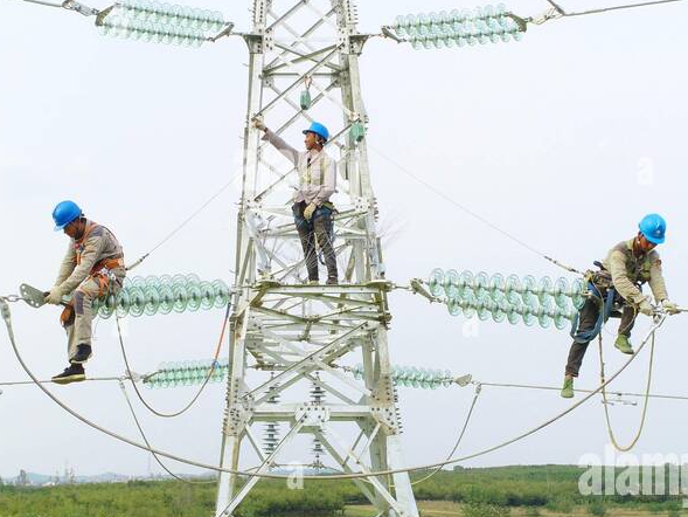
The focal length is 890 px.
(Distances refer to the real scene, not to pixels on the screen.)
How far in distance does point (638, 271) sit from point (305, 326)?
13.0 ft

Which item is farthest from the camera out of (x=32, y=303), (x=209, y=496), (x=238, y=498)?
(x=209, y=496)

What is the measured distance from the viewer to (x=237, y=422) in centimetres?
987

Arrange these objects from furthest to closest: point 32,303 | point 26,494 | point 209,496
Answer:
point 26,494 > point 209,496 > point 32,303

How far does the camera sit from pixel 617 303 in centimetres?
843

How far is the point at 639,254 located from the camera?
27.3 feet

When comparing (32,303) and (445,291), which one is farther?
(445,291)

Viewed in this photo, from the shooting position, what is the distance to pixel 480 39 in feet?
34.0

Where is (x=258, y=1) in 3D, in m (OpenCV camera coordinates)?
(-1.09, -3.25, 11.11)

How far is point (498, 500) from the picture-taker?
80.3 metres

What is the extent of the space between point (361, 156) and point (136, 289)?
3.24 m

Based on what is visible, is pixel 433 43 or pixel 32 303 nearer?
pixel 32 303

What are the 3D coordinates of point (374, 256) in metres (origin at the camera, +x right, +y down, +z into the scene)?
(0.33, -0.02, 10.02)

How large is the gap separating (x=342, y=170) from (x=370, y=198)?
0.59 meters

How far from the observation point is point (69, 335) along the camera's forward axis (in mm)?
7861

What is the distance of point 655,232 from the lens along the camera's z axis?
817cm

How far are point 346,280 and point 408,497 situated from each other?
8.36 feet

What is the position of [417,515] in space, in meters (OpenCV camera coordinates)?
(0.75, 2.65, 9.34)

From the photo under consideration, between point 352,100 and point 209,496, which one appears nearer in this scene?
point 352,100

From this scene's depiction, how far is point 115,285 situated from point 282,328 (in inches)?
110

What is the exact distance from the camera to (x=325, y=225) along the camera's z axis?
9.53 meters

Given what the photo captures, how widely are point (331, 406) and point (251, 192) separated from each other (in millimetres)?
2654

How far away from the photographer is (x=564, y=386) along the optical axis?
9.02 meters
